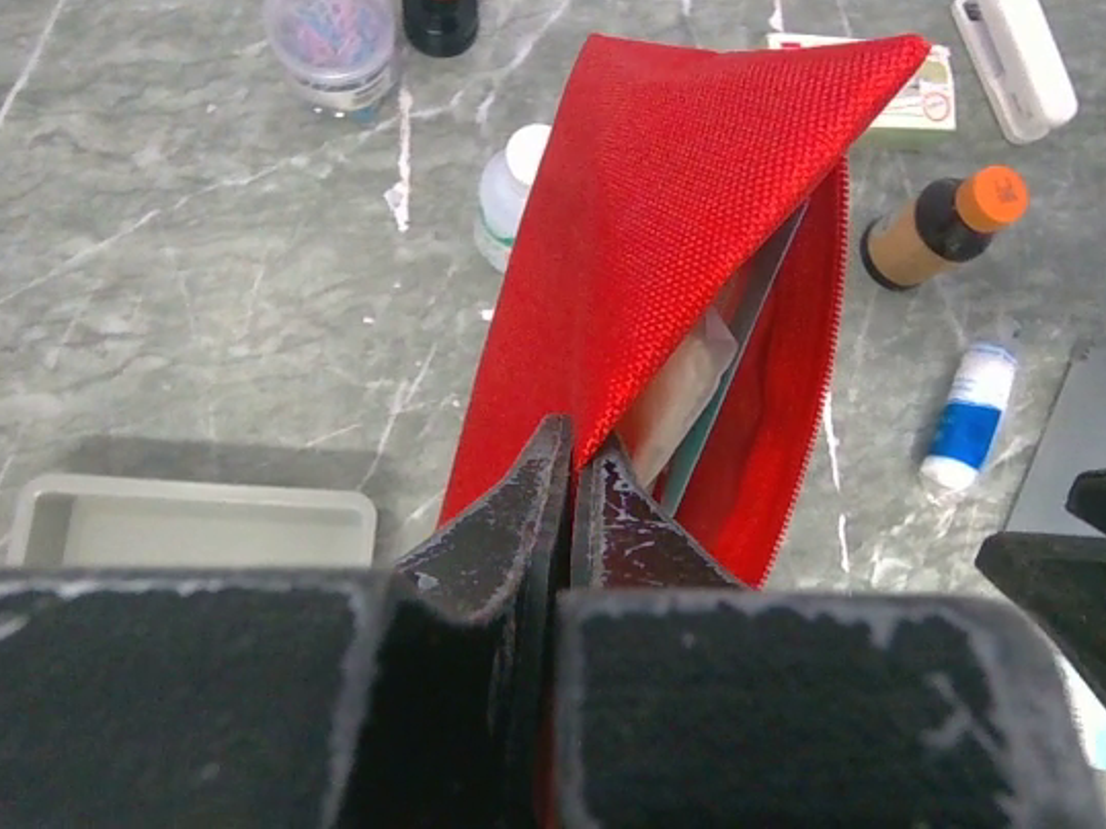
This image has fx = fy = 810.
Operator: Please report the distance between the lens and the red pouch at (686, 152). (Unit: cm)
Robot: 14.1 centimeters.
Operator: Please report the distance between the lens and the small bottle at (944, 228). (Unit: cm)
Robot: 40.0 centimeters.
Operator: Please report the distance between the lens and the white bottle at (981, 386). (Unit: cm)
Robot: 43.5 centimeters.
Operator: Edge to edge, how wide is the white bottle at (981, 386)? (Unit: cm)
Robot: 2.9 centimeters.
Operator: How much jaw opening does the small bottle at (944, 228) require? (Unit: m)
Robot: 0.042 meters.
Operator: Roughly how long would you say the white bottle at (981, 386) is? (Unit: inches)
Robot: 3.4 inches.
